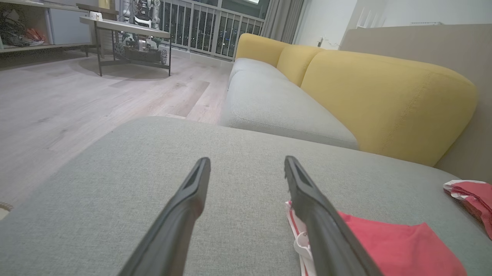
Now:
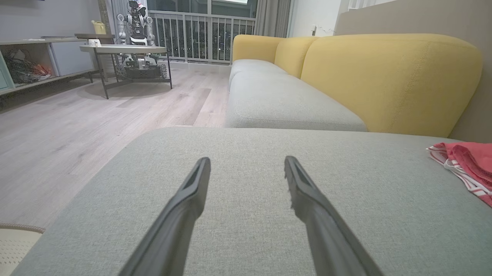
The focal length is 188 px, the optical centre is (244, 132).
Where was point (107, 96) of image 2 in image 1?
[100, 73]
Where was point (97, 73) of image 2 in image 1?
[93, 47]
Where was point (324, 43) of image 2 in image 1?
[328, 56]
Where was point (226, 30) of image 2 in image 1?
[233, 27]
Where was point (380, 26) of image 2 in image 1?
[385, 48]
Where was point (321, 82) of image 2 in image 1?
[320, 93]
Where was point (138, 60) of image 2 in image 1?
[139, 42]
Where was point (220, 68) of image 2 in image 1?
[222, 63]
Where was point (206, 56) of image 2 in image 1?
[209, 49]
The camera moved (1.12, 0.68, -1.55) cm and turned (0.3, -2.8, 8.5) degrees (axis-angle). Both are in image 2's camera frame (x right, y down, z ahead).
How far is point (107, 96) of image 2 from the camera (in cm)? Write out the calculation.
In image 1: (100, 73)
Lens distortion: small
Without the rotation = (100, 73) rotated by (-0.3, 2.8, -8.5) degrees = (108, 97)
Disparity in x = 108 − 107 = 1 px, too small to triangulate
Estimated depth ≈ 172.0 cm
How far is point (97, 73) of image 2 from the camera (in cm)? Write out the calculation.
In image 1: (93, 47)
Lens distortion: too large to triangulate
Estimated depth ≈ 219.3 cm
